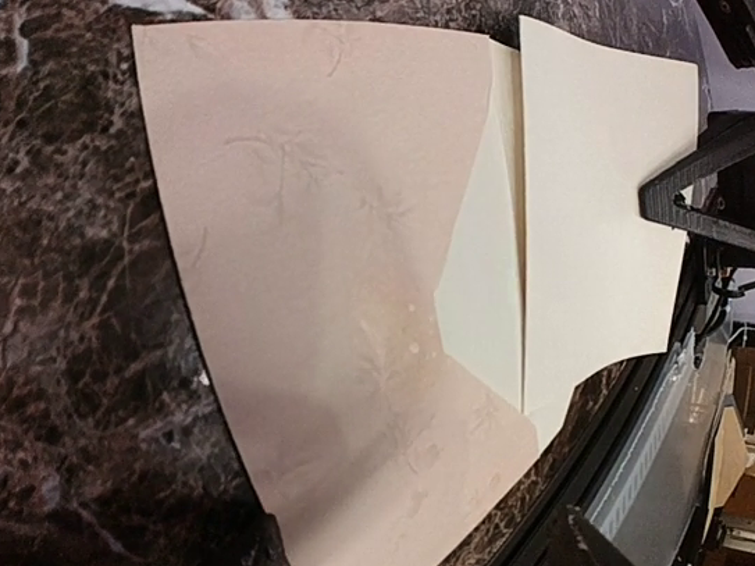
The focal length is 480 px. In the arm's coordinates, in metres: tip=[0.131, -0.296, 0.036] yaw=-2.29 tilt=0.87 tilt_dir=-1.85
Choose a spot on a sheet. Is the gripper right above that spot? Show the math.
Sheet: at (327, 152)
Going straight down, the gripper lands at: (344, 497)
Offset right in the picture ~ -0.002 m
Offset up in the picture ~ 0.082 m
Picture right, in the arm's axes = (cos(yaw), sin(yaw)) = (cos(-2.29), sin(-2.29)) = (-0.659, -0.752)
Picture up, in the arm's axes = (-sin(yaw), cos(yaw)) = (0.752, -0.659)
Move = offset right * picture right + offset up * picture up = -0.002 * (-0.659, -0.752) + 0.082 * (0.752, -0.659) = (0.063, -0.053) m
Goal = tip + move = (0.131, -0.296) + (0.063, -0.053) = (0.194, -0.349) m
Distance to move = sqrt(0.063**2 + (-0.053)**2) = 0.082 m
Lined up (within 0.02 m)? 0.082 >= 0.02, so no
